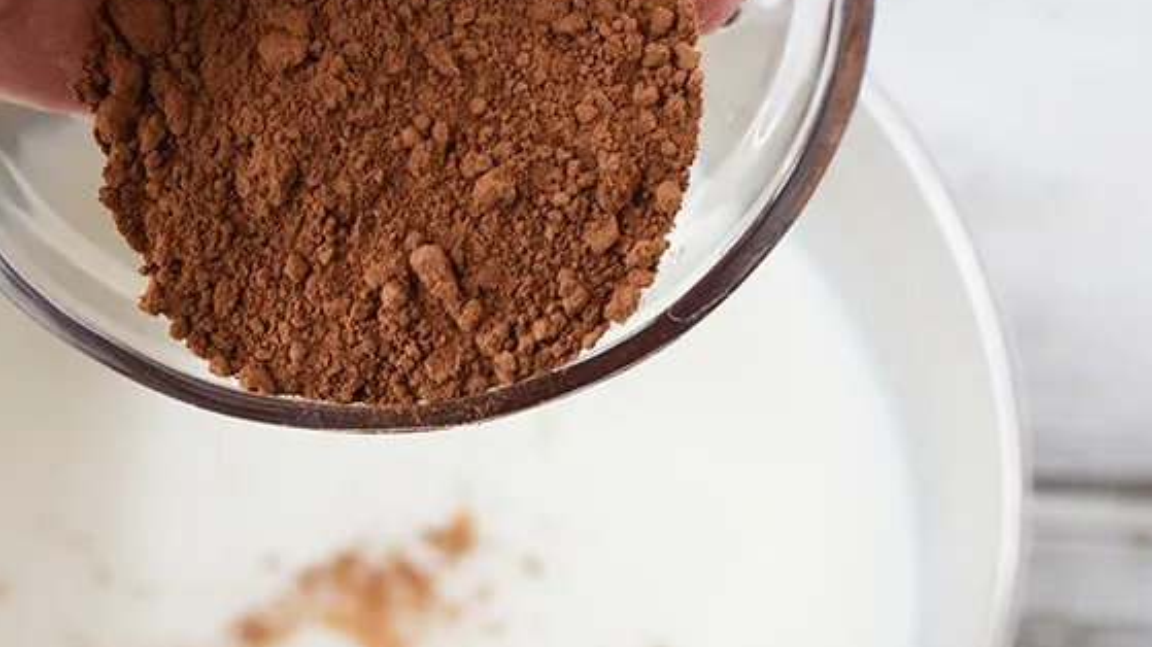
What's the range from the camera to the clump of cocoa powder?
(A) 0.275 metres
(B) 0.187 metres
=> (A)
